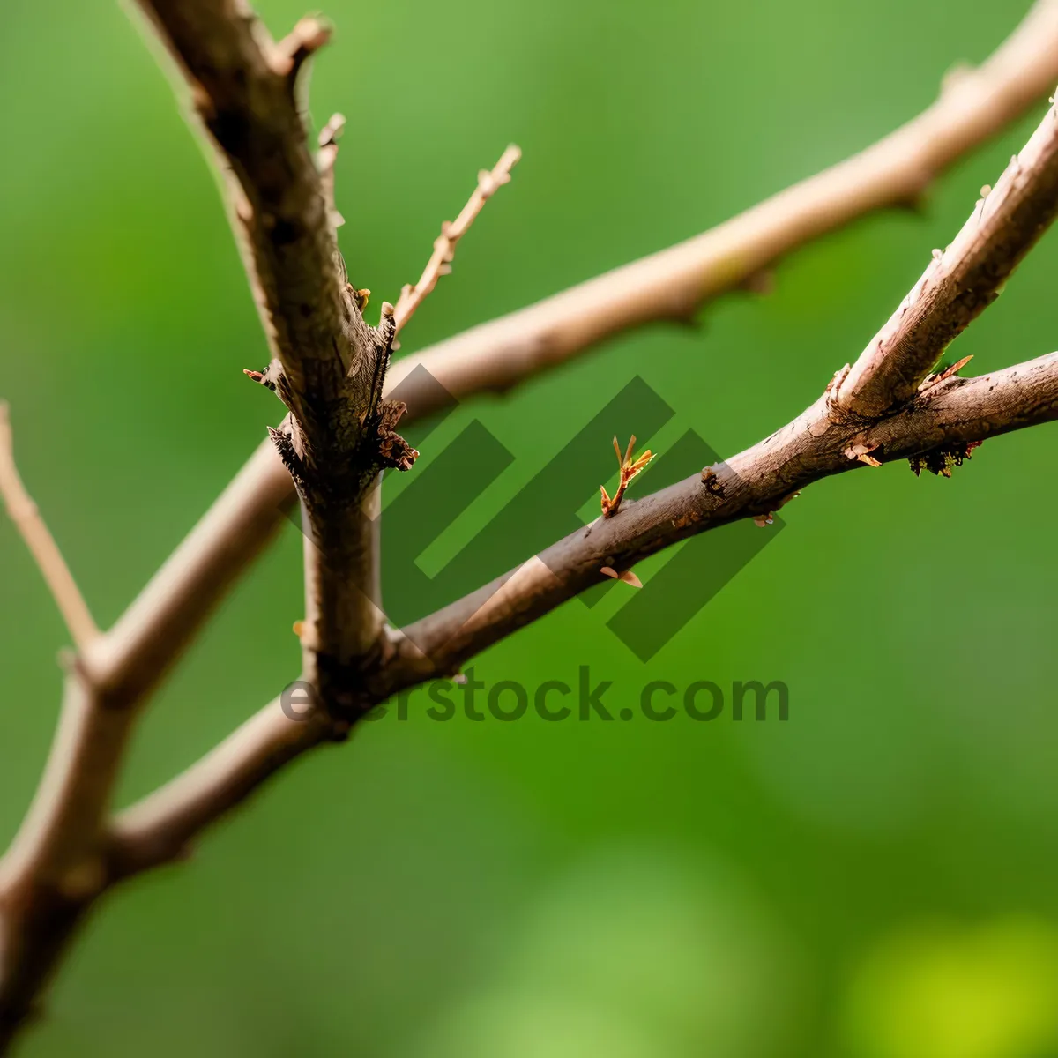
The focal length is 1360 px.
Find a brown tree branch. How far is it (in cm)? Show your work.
Position in the image: (455, 234)
Opposite edges: (398, 332), (514, 146)
Size in pixels = sqrt((514 - 398)^2 + (332 - 146)^2) = 219 px
Real size: about 2.2 cm
Depth = focal length * real size / size in pixels = 1360 * 2.2 / 219 = 13.7 cm
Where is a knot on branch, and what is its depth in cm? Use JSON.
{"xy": [391, 438], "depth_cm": 12.6}
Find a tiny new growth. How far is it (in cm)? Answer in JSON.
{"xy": [625, 475], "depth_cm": 13.3}
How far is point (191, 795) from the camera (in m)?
0.17
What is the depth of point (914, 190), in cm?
17.5
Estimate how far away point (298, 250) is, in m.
0.10
